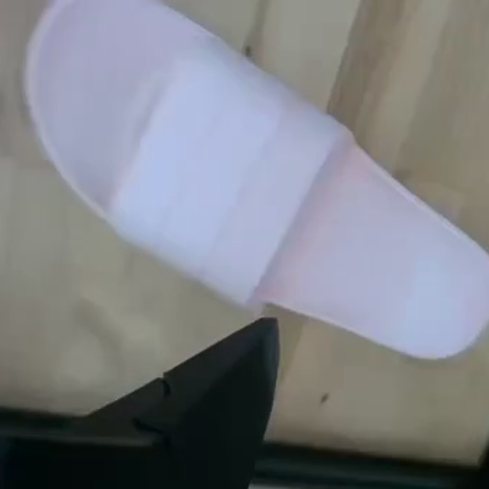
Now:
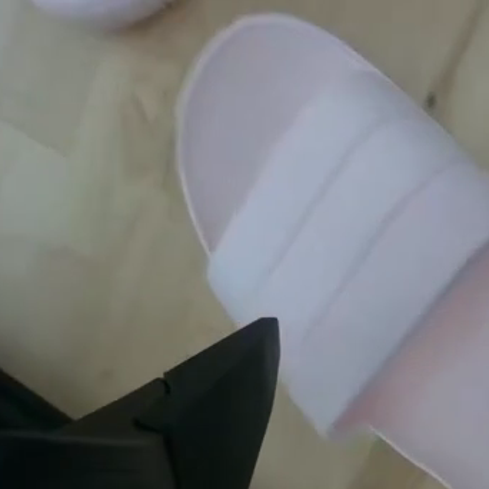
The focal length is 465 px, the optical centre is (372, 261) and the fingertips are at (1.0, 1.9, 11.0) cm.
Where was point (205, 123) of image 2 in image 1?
[58, 88]
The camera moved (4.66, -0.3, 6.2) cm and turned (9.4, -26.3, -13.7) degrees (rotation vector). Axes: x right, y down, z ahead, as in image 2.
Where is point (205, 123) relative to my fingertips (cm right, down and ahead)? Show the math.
In image 1: (58, 88)
Lens distortion: small
Corrected for the turn = (58, 88) rotated by (-9.4, 26.3, 13.7) degrees = (345, 157)
Disparity in x = 345 - 205 = 140 px
Pixels from centre = 345 - 372 = -27 px
Depth = (focal length · move right - pixels from centre · move ahead) / disparity = (465 · 4.66 - (-27) · 6.2) / 140 = (2166.9 - (-167.4)) / 140 = 2334.3 / 140 = 16.7 cm
Right of the camera = (x - centre x) · depth / focal length = (205 - 372) · 16.7 / 465 = -6.0 cm
Down from the camera = (y - centre y) · depth / focal length = (123 - 261) · 16.7 / 465 = -5.0 cm
From the fingertips = (right, down, depth) - fingertips = (-6.0, -5.0, 16.7) - (1.0, 1.9, 11.0) = (-7.0, -6.9, 5.7) cm
Between the fingers? no
